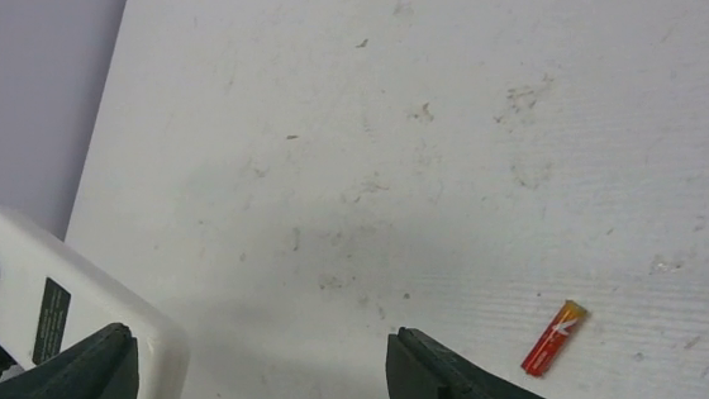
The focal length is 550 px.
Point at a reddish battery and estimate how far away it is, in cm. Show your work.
Position in the image: (570, 318)
Endpoints: (528, 374), (578, 305)
Apparent size = √((578 - 528)² + (374 - 305)²) = 85 px
Actual size ≈ 4.3 cm
Distance = focal length · actual size / apparent size = 550 · 4.3 / 85 = 27.8 cm
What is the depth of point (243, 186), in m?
0.50
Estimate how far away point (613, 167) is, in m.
0.28
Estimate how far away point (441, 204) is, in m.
0.35
